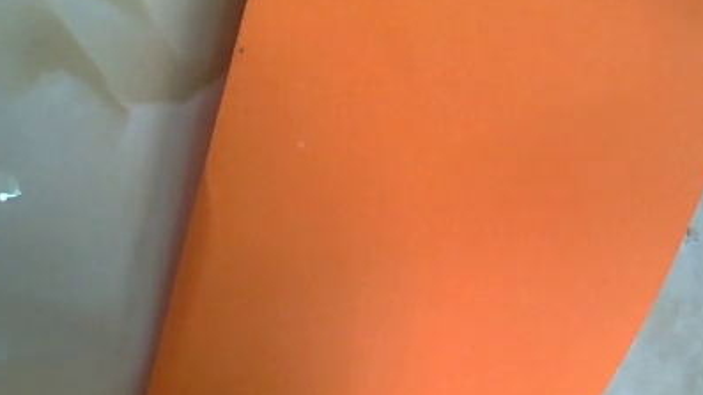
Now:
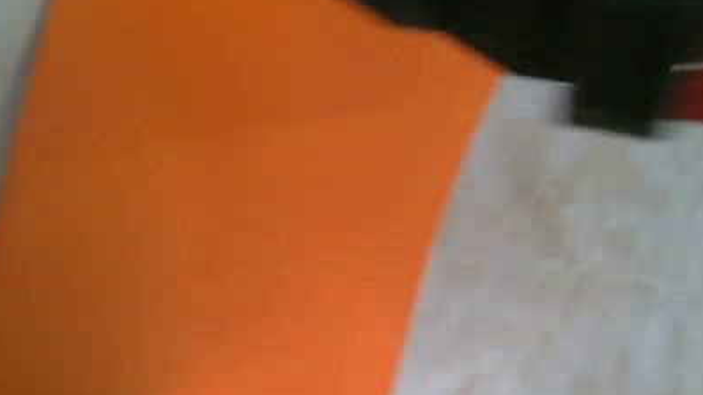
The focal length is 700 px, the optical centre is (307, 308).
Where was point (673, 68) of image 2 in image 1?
moved
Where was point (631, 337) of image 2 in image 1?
out of view
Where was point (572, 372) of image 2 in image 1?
out of view
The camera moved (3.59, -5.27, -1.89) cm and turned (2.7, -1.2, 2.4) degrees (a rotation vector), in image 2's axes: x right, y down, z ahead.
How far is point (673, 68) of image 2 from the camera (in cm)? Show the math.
Same point in image 1: it moved, so can't triangulate
Estimated depth ~ 5.7 cm
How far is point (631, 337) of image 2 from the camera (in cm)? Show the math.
Same point in image 1: out of view, so can't triangulate
Estimated depth ~ 24.2 cm
